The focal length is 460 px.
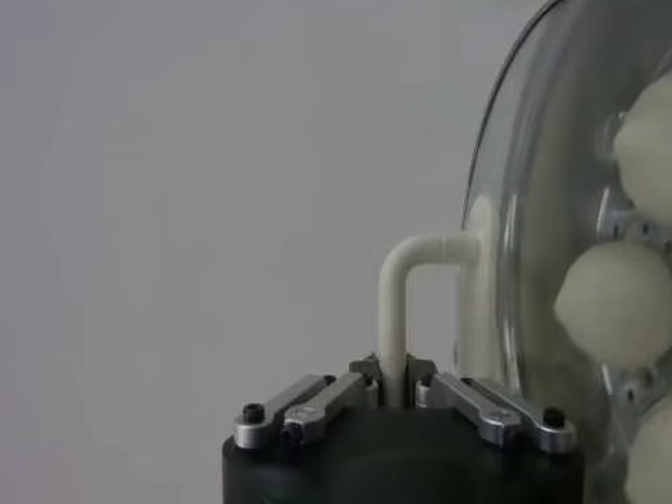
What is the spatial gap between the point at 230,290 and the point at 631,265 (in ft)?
1.333

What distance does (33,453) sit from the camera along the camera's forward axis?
0.538 meters

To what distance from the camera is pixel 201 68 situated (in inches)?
20.72

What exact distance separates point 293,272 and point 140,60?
29.0 cm

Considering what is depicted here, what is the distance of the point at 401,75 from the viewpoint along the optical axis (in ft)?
1.699

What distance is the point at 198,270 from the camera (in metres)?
0.529

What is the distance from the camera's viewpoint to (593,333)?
0.813 feet

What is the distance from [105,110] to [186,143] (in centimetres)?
9.4

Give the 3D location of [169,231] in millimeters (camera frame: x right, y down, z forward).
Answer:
(-186, -22, 529)

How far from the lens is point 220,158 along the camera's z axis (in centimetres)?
52.7

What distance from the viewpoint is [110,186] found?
53.0cm

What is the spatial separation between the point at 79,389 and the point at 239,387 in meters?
0.179

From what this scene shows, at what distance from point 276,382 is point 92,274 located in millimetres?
239

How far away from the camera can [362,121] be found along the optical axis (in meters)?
0.519

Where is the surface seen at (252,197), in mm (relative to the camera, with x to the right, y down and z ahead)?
(-93, -61, 526)

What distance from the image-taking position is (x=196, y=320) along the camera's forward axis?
529 mm

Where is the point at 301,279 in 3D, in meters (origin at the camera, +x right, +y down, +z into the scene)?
(-0.038, 0.031, 0.525)

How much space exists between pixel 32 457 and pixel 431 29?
66.5 centimetres
